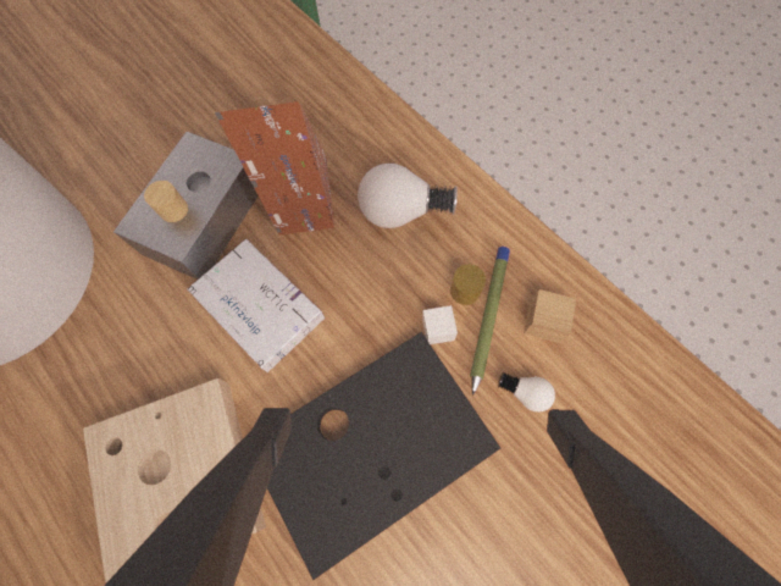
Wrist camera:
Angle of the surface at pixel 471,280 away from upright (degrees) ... 90
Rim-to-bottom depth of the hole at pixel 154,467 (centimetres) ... 1.0
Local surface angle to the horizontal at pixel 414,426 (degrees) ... 0
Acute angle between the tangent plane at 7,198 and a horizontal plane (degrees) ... 88
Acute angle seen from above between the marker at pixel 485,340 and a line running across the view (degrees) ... 74
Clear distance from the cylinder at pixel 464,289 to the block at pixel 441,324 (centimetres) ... 1.3
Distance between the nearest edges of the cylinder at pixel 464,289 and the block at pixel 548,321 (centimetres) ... 4.3
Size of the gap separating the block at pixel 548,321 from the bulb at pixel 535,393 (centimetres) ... 3.7
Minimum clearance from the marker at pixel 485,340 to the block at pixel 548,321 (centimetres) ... 2.6
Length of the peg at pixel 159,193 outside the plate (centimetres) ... 2.5
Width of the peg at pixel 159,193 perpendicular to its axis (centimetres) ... 2.4
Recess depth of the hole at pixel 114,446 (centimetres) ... 1.8
